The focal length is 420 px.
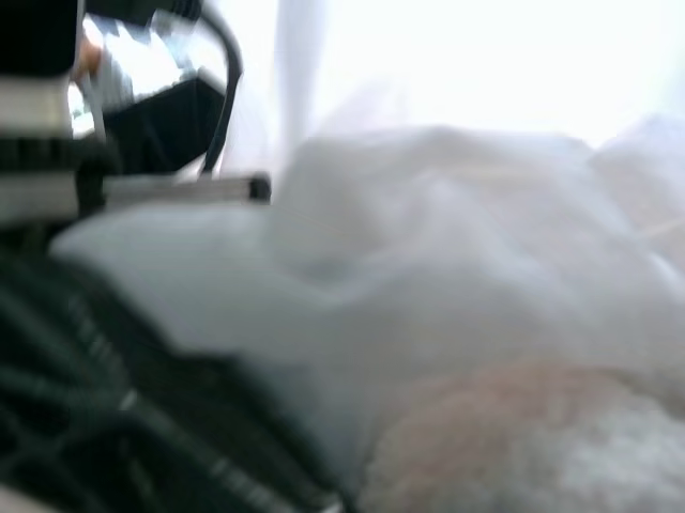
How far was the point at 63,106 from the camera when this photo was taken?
0.285 ft

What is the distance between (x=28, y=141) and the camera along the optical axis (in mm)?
81

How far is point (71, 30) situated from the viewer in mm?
86

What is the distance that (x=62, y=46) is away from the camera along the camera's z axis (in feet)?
0.28

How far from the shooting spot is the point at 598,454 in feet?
0.24

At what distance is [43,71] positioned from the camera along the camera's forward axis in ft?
0.28

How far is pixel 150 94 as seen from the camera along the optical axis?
129 mm
